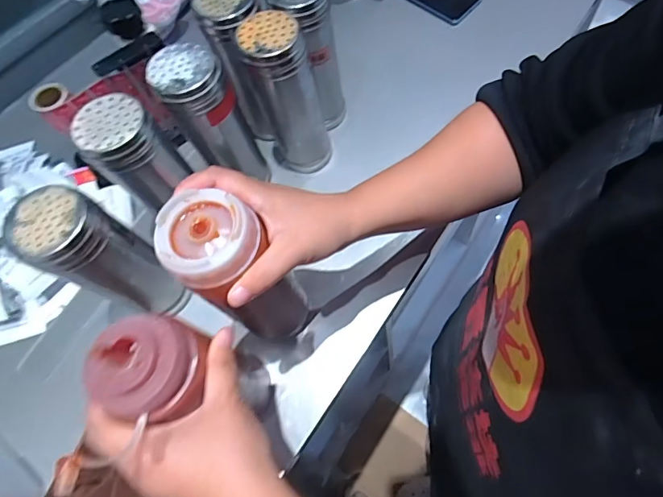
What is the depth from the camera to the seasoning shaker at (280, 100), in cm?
50.1
